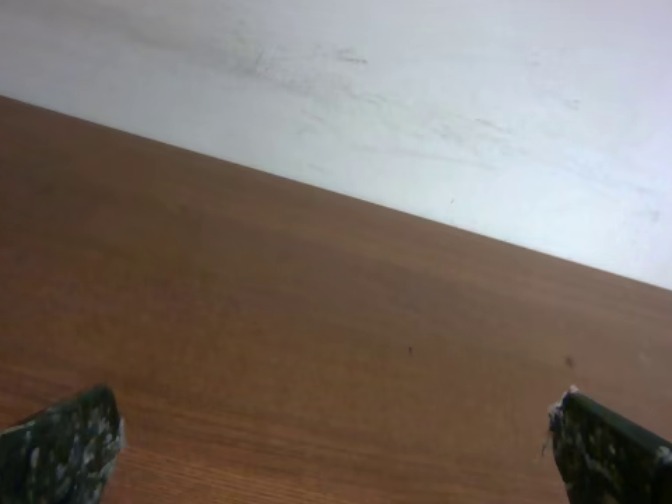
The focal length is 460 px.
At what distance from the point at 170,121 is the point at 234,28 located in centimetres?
14.7

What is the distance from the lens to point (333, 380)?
33.0 cm

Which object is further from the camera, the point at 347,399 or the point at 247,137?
the point at 247,137

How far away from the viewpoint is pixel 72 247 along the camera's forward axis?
1.237 feet

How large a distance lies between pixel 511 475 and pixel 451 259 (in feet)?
0.92

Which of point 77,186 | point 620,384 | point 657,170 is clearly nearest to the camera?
point 620,384

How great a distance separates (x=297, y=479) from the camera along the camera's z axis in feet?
0.85

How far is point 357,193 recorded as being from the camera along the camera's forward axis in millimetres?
623

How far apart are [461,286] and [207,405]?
308 mm

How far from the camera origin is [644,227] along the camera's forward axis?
0.61 m

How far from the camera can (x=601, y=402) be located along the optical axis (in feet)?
1.28

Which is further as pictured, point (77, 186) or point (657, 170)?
point (657, 170)

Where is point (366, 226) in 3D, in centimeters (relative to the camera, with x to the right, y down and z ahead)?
(3.7, -3.2, 55.7)

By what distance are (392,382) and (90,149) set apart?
439mm

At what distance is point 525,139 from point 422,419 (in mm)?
404

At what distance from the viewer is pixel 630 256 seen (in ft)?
2.08

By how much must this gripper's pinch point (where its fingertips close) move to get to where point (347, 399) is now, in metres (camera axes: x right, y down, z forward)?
(0.007, 0.070, 0.223)

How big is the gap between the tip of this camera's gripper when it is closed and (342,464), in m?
0.20

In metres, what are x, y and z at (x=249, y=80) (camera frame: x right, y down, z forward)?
(-0.106, -0.212, 0.564)

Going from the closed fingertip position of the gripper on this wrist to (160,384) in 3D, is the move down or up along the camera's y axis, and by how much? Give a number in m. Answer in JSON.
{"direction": "down", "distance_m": 0.050}

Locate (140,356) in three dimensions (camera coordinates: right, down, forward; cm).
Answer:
(-12.9, 6.9, 30.3)

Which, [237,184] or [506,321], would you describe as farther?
[237,184]

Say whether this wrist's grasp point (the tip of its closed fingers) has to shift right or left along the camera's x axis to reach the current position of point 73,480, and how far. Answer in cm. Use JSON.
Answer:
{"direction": "left", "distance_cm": 4.8}

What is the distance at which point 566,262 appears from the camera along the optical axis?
2.081ft

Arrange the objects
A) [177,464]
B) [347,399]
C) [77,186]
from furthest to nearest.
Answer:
[77,186], [347,399], [177,464]

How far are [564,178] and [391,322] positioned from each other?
349 millimetres

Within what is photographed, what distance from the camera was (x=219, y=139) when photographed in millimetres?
603
